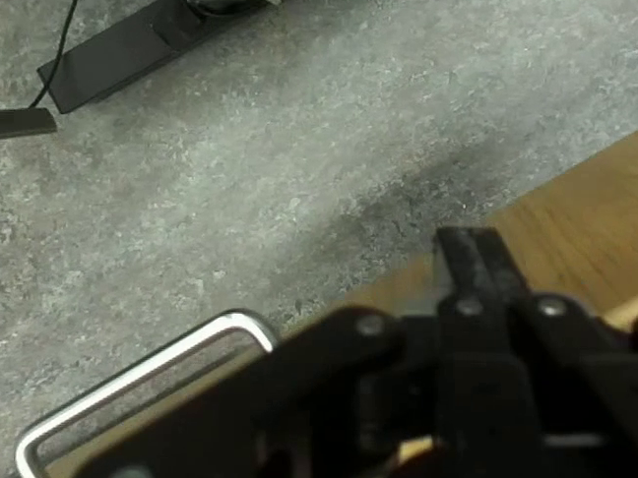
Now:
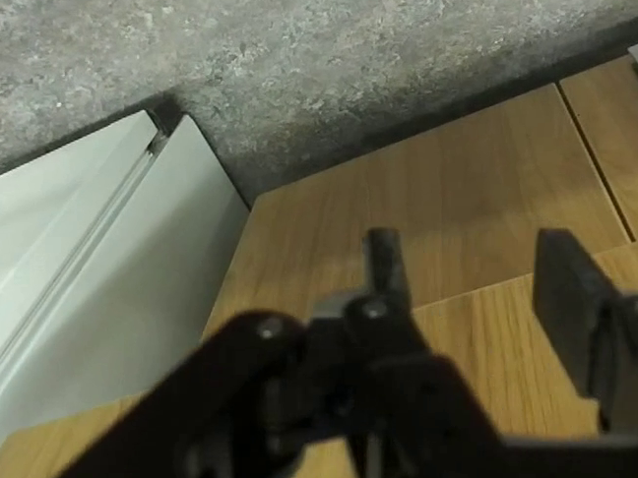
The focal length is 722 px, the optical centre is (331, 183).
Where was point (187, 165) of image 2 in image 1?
hidden
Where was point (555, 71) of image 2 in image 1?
hidden
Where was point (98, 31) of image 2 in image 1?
[148, 304]
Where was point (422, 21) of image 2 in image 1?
hidden
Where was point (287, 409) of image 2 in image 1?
on the gripper
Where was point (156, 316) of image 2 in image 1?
out of view
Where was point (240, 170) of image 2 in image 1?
hidden
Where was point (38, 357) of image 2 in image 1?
out of view
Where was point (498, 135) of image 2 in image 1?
hidden
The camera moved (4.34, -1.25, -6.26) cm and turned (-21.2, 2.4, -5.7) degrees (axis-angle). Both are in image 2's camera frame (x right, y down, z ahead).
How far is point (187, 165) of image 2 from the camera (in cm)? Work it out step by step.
Match in image 1: hidden, so can't triangulate
Depth by eye ≈ 108.0 cm
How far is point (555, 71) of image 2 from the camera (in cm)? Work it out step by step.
Match in image 1: hidden, so can't triangulate
Depth by eye ≈ 105.4 cm
